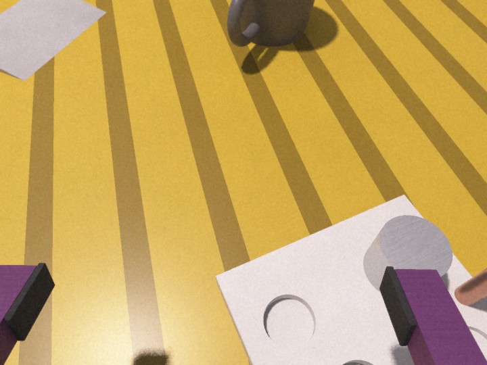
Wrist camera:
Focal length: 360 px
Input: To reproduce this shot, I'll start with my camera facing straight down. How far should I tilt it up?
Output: ~34°
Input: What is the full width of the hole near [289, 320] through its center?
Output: ~24 millimeters
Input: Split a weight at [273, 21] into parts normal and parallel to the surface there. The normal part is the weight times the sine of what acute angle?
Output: ~6°
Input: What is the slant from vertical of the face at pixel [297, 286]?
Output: ~90°
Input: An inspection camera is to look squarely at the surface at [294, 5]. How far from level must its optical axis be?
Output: ~3°
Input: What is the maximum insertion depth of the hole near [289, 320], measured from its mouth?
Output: ~6 millimeters
